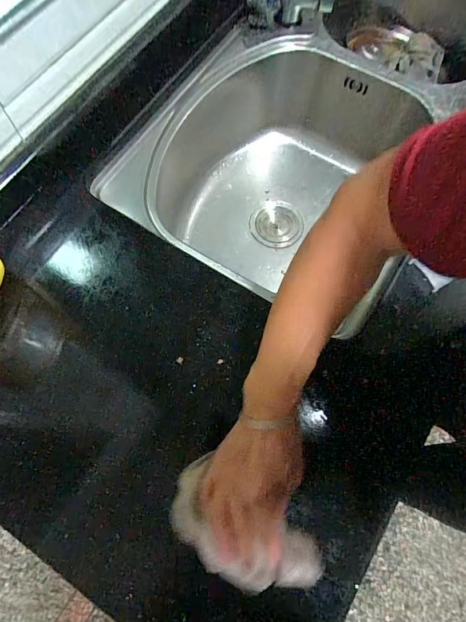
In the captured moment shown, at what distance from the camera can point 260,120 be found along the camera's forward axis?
79.7 cm

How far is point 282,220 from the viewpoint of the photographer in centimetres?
76.0

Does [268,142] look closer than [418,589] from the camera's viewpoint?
Yes

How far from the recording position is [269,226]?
0.758 m

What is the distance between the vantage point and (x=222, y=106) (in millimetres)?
735

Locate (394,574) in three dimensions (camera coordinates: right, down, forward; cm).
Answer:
(46.4, 76.1, 101.6)

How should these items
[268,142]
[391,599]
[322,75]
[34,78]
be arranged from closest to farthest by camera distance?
[34,78] → [322,75] → [268,142] → [391,599]

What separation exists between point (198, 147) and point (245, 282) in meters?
0.454

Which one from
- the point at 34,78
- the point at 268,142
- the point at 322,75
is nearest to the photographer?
the point at 34,78

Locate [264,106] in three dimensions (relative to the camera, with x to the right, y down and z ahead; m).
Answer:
(0.062, -0.413, 0.769)

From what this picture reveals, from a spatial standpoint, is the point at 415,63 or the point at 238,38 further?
the point at 415,63

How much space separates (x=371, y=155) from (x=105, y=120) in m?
0.528

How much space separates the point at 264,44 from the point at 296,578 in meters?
0.793

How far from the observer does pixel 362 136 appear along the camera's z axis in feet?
2.472

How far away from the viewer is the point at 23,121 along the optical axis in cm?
45.5

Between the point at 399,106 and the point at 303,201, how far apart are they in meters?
0.229

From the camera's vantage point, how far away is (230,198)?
2.554 feet

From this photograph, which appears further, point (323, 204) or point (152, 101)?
point (323, 204)

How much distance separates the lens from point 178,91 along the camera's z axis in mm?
600

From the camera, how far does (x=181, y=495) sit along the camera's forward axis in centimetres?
35.2

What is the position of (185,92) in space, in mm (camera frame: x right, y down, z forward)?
(-80, -353, 610)

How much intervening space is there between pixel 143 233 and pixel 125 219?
2.9 cm

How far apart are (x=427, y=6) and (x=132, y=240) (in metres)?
0.839
